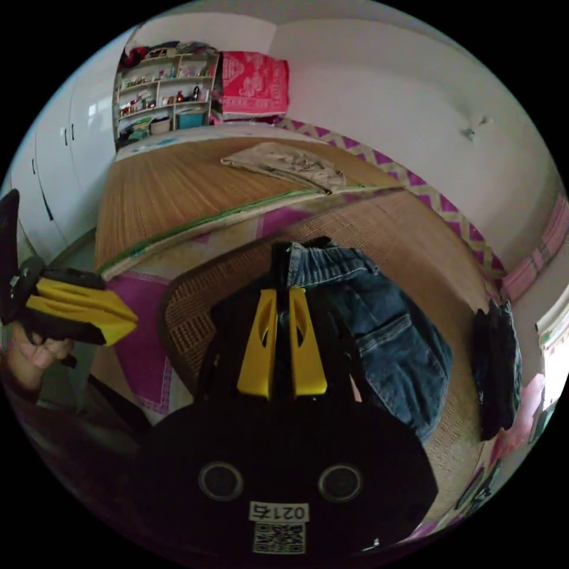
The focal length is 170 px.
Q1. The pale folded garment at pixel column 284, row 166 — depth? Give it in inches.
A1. 21.3 in

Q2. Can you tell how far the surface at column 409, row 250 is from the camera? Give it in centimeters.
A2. 49.4 cm

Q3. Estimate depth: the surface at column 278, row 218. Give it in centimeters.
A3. 40.2 cm

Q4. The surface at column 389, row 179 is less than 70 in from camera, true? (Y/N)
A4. Y

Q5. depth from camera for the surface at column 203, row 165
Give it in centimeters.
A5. 51.4 cm

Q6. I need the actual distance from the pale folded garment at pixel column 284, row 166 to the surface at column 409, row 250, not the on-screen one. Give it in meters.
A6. 0.548 m

